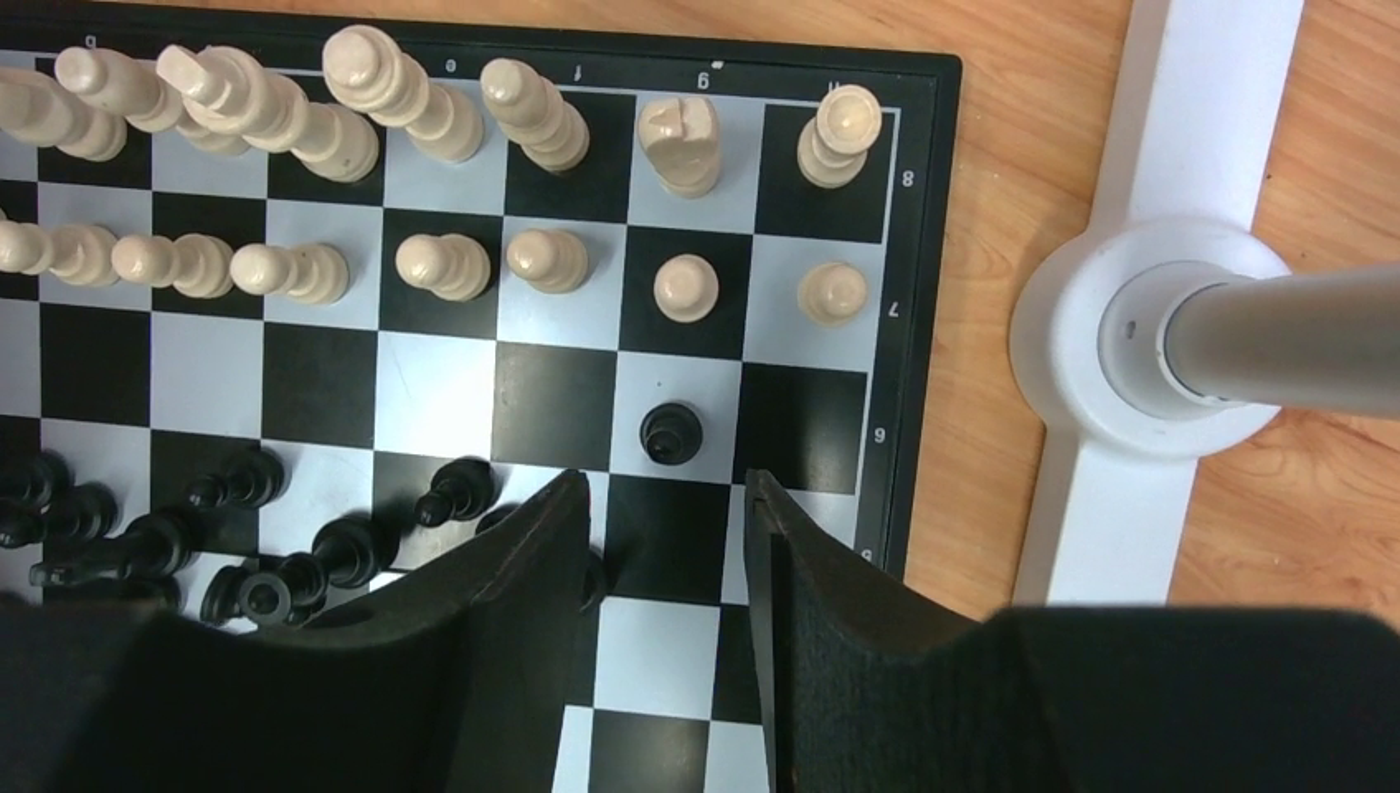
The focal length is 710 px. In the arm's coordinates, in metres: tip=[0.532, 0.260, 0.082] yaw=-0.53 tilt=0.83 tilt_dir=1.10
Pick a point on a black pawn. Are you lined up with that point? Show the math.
Black pawn: at (672, 433)
Where the gripper would land, going straight down: (677, 466)
Error right in the image ~ -0.001 m
Error up in the image ~ 0.008 m
Image right, in the arm's axes = (cos(yaw), sin(yaw)) = (cos(-0.53), sin(-0.53)) = (0.863, -0.506)
Image up, in the arm's axes = (-sin(yaw), cos(yaw)) = (0.506, 0.863)
Move = error right * image right + error up * image up = -0.001 * (0.863, -0.506) + 0.008 * (0.506, 0.863) = (0.003, 0.007) m
Target = tip + move = (0.532, 0.260) + (0.003, 0.007) = (0.535, 0.267) m
Length of the move = sqrt(0.003**2 + 0.007**2) = 0.008 m
Lined up (within 0.02 m)? 0.008 < 0.02, so yes
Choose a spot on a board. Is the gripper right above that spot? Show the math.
Board: at (382, 384)
Where the gripper would land, going straight down: (677, 466)
Error right in the image ~ -0.078 m
Error up in the image ~ 0.020 m
Image right, in the arm's axes = (cos(yaw), sin(yaw)) = (cos(-0.53), sin(-0.53)) = (0.863, -0.506)
Image up, in the arm's axes = (-sin(yaw), cos(yaw)) = (0.506, 0.863)
Move = error right * image right + error up * image up = -0.078 * (0.863, -0.506) + 0.020 * (0.506, 0.863) = (-0.057, 0.057) m
Target = tip + move = (0.532, 0.260) + (-0.057, 0.057) = (0.475, 0.317) m
Length of the move = sqrt((-0.057)**2 + 0.057**2) = 0.081 m
Lined up (within 0.02 m)? 0.081 >= 0.02, so no
